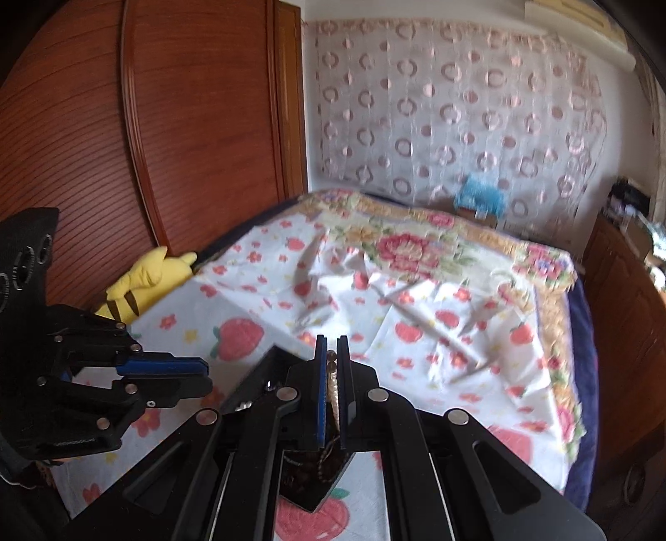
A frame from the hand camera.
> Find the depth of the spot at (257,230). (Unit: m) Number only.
0.977
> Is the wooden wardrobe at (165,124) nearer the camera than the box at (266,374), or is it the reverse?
box
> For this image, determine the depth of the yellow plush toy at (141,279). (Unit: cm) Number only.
53.1
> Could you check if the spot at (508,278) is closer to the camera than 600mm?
No.
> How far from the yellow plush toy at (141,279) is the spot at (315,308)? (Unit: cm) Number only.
48.2
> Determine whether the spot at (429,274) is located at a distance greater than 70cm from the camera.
Yes.
